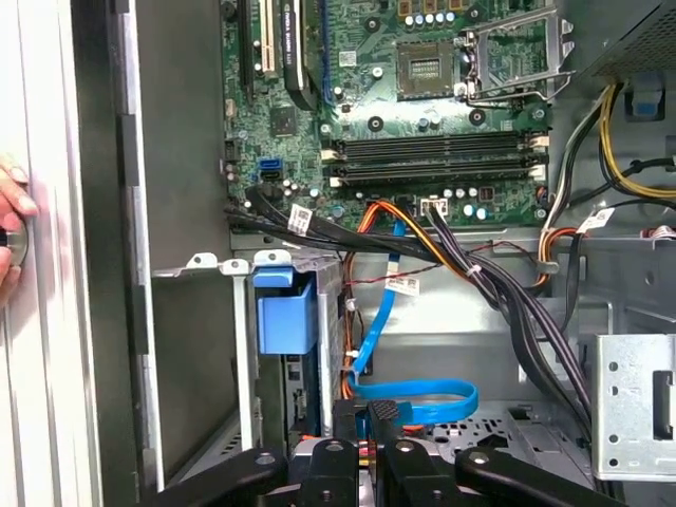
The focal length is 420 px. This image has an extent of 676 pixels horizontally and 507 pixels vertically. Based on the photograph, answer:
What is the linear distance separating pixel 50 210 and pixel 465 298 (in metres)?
0.379

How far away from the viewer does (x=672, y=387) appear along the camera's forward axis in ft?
0.548

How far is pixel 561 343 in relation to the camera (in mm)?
227

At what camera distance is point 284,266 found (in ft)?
0.628

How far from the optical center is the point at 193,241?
0.271 m

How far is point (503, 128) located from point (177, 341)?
0.269m

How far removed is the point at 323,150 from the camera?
1.010 ft

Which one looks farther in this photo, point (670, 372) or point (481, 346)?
point (481, 346)

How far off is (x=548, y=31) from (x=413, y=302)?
0.716 feet

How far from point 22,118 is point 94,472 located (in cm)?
33.7

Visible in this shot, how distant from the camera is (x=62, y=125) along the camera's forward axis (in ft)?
1.234

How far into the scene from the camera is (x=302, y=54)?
25.7cm

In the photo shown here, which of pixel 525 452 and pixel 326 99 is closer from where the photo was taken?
pixel 525 452

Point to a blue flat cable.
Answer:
(423, 387)

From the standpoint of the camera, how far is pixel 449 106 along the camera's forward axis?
0.313 m

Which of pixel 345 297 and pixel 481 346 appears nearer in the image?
pixel 345 297

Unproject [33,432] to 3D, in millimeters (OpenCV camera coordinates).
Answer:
(-291, 168, 398)

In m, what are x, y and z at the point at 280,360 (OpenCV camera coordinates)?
(-0.026, 0.048, 0.197)
